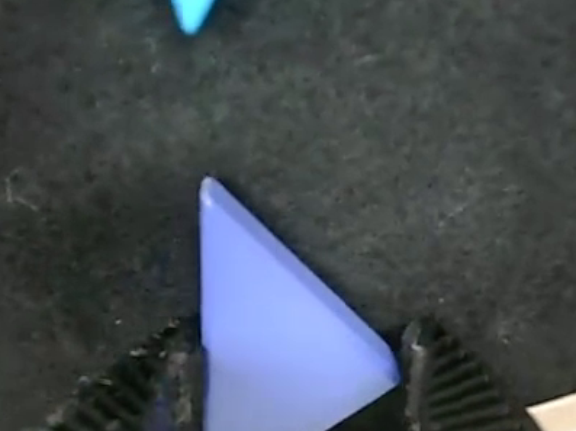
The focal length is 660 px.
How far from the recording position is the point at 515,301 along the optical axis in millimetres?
116

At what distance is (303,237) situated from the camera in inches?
4.26

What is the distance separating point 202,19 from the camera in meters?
0.092

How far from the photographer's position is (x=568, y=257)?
113mm

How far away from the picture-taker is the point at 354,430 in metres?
0.128

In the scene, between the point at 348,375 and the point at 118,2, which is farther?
the point at 348,375

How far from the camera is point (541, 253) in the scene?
11.2cm

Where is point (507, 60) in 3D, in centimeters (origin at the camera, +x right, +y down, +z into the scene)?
(3.1, -2.2, 9.8)

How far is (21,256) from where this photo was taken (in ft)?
0.350

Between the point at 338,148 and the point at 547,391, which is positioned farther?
the point at 547,391

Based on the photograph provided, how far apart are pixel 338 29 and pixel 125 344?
0.212 feet

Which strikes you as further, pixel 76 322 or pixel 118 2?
pixel 76 322

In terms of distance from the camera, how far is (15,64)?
9.3cm

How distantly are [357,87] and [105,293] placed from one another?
2.12 inches

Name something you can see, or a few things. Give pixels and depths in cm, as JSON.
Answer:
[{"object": "purple triangle", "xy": [267, 344], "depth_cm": 10.9}]

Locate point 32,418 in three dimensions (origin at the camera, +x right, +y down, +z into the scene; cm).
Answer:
(-4.9, 3.9, 12.2)
